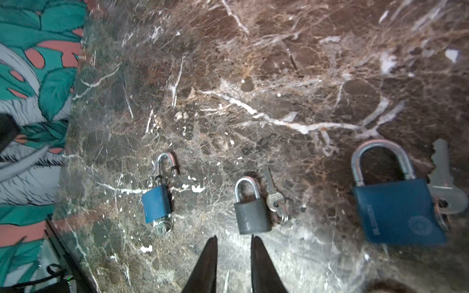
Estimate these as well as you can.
With depth measured from the camera, does `depth(the small blue metal padlock at column 155, row 199) < depth(the key at column 276, row 198)` hold?
Answer: No
If a vertical crop line were drawn between the small blue metal padlock at column 155, row 199 and the key at column 276, row 198, which side, right or left, should you keep to retain the key at column 276, row 198?
Answer: Right
The arm nudges the key at column 276, row 198 directly toward the small blue metal padlock at column 155, row 199. In which image direction does the key at column 276, row 198 move, right or left?
Answer: Left
